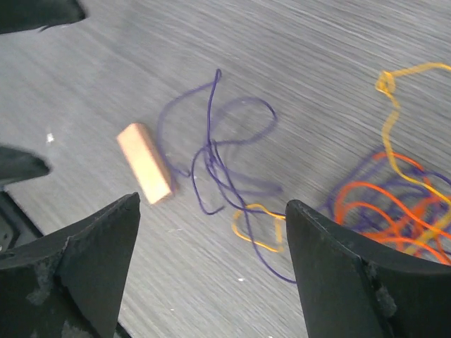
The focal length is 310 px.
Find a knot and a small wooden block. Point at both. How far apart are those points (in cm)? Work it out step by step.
Knot: at (384, 84), depth ≈ 20.8 cm
Small wooden block: at (137, 146), depth ≈ 28.1 cm
Difference across the image ≈ 19.2 cm
Depth difference = 28.1 − 20.8 = 7.3 cm
Straight-line distance = √(difference across the image² + depth difference²) = √(19.2² + 7.3²) = 20.5 cm
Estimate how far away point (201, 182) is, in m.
0.268
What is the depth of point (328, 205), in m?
0.224
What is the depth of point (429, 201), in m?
0.197
